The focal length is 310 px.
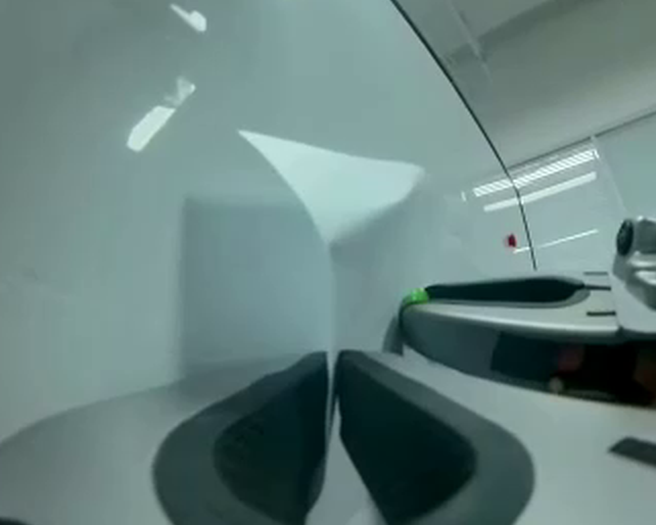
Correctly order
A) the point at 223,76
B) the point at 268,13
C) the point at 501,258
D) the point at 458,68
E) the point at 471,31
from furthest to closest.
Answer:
the point at 458,68, the point at 471,31, the point at 501,258, the point at 268,13, the point at 223,76

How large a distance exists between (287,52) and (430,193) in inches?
6.53

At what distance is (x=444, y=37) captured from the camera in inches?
69.57

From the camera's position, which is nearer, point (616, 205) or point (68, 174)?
point (68, 174)

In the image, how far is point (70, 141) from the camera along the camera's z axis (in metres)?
0.065

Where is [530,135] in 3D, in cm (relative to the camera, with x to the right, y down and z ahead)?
(137.0, -80.5, 172.4)

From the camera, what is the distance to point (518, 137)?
5.853 feet

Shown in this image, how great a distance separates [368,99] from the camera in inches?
7.88

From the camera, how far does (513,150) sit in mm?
1802

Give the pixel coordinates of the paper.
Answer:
(258, 276)

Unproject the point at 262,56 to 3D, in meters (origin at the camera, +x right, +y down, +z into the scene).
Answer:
(-0.032, -0.098, 0.125)

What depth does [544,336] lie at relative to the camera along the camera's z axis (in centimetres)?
10.5

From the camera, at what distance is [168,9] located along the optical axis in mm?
88

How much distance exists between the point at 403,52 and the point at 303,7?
189 millimetres

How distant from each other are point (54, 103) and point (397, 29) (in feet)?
1.253

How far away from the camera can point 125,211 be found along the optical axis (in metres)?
0.076

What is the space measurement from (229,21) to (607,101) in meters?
2.352

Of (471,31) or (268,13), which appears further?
(471,31)
